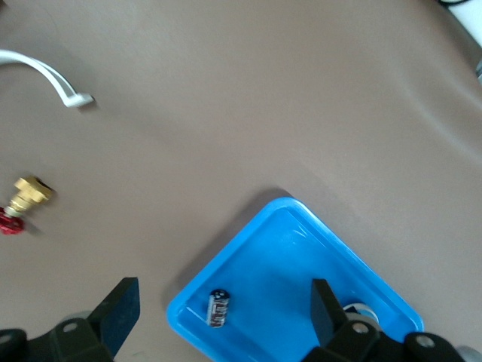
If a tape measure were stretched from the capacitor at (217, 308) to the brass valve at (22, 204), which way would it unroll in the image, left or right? Left.
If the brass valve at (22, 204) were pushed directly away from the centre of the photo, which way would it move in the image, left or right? Left.
